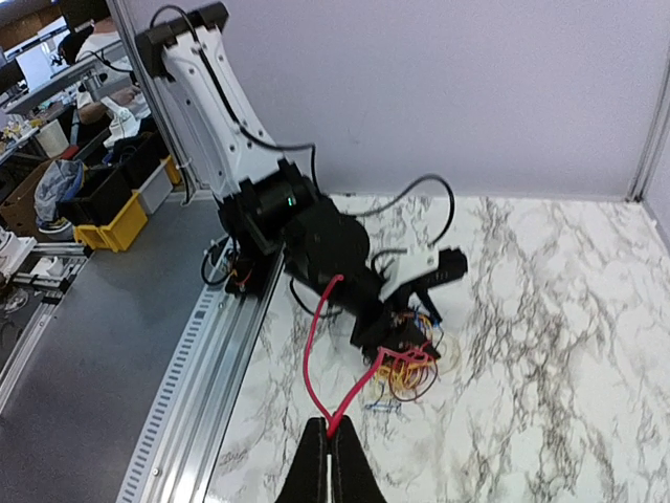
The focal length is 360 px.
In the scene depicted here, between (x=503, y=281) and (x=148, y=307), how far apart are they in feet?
1.935

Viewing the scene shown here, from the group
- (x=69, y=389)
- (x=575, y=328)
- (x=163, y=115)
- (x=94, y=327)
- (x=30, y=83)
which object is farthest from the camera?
(x=30, y=83)

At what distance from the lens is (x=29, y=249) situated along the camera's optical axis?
0.778 metres

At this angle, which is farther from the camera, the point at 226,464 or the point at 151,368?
the point at 151,368

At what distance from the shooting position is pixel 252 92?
632 millimetres

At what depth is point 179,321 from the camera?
0.551 metres

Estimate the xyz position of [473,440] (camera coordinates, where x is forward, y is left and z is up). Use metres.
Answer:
(0.348, -0.167, -0.217)

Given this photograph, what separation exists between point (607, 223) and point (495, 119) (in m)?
0.286

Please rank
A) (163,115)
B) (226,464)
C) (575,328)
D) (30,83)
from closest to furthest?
(226,464) → (575,328) → (163,115) → (30,83)

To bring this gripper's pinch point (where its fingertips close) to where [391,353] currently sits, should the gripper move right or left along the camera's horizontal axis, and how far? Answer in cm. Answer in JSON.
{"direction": "right", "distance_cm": 7.0}

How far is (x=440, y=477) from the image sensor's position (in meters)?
0.327

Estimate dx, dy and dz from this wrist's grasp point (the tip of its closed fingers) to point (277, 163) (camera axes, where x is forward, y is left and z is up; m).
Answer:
(0.269, 0.051, 0.139)

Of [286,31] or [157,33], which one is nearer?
[157,33]

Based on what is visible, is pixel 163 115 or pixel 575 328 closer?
pixel 575 328

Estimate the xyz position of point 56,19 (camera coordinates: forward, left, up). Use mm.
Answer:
(2794, 3162, 2681)

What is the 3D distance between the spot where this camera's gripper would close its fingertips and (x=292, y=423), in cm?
35.2

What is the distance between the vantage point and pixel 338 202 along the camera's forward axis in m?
0.691

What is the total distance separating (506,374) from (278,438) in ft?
0.951

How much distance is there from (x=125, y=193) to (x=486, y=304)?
727 mm

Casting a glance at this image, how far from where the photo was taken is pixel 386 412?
0.396 meters

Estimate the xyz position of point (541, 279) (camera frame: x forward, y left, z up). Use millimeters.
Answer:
(479, -326, -46)

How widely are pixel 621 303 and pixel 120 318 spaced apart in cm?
83.3

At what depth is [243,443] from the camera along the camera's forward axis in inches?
15.47

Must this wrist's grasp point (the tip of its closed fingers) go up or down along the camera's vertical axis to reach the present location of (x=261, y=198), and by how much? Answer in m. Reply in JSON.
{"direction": "up", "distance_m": 0.102}

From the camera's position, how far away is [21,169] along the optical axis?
7.107ft

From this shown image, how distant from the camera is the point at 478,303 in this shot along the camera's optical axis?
0.477 metres

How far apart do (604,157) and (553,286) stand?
0.341 meters
